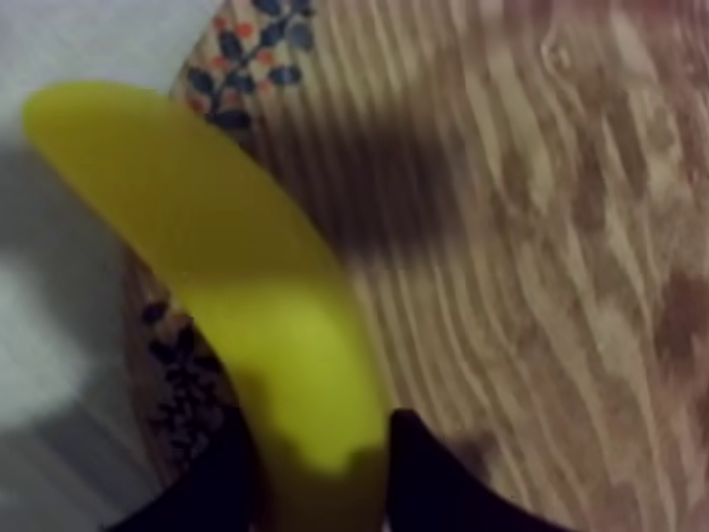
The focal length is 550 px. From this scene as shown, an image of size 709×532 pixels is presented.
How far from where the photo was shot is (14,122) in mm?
149

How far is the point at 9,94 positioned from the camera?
0.147m

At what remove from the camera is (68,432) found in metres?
0.170

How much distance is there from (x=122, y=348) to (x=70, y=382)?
25 millimetres

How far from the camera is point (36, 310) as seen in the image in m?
0.161

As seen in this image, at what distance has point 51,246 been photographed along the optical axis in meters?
0.157

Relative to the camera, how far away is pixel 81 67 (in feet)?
0.489

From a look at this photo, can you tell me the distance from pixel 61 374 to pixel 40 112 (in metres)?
0.088

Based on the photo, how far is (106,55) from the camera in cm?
14.9

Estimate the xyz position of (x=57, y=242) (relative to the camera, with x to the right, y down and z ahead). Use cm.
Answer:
(-9.5, -0.8, 15.7)

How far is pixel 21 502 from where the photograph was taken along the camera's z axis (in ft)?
0.564

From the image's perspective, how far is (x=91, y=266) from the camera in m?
0.160

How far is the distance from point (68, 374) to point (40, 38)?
114mm

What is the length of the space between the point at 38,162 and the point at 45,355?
0.066m

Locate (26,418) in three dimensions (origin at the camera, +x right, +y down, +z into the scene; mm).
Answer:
(-117, 55, 166)

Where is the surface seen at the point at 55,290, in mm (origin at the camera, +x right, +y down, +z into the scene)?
(-97, 8, 160)

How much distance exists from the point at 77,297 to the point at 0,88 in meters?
0.076
